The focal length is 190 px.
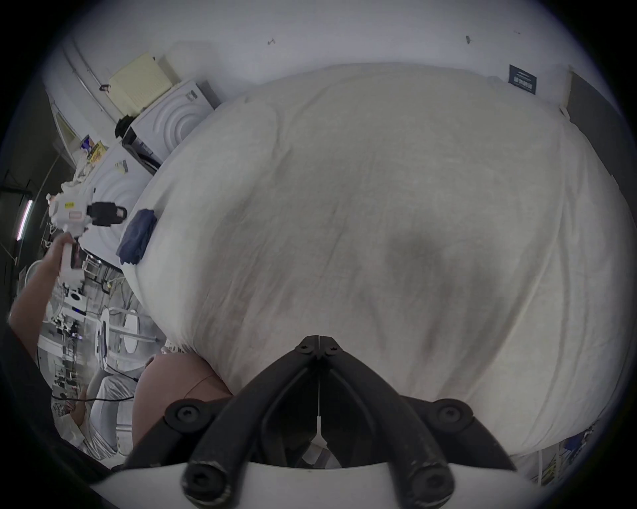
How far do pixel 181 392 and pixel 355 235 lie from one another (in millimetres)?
305

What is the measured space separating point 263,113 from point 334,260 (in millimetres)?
515

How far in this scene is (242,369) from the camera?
0.18 m

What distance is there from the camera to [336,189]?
23.2cm

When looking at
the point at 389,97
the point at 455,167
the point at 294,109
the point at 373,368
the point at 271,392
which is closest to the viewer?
the point at 271,392

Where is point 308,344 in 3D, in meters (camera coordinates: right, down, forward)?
(-0.006, 0.049, 0.096)

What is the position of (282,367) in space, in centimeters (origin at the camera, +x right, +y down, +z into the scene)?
(-1.6, 5.1, 7.4)

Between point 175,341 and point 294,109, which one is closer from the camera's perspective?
point 175,341

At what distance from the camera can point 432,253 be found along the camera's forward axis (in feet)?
0.54

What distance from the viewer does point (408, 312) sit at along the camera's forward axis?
152 millimetres

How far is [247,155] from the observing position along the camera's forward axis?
0.34 m

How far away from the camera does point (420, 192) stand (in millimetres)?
194

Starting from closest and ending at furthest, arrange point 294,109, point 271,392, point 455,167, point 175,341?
point 271,392, point 455,167, point 175,341, point 294,109

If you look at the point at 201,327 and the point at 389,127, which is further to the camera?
the point at 389,127

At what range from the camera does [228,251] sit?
9.74 inches

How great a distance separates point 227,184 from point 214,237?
0.12m

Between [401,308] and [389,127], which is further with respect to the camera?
[389,127]

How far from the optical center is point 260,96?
591mm

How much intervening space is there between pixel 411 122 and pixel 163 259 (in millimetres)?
549

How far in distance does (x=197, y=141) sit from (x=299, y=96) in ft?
1.48

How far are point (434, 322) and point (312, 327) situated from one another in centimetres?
11.6

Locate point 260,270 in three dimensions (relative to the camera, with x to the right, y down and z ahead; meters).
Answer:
(-0.070, 0.018, 0.219)

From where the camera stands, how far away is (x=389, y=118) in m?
0.27
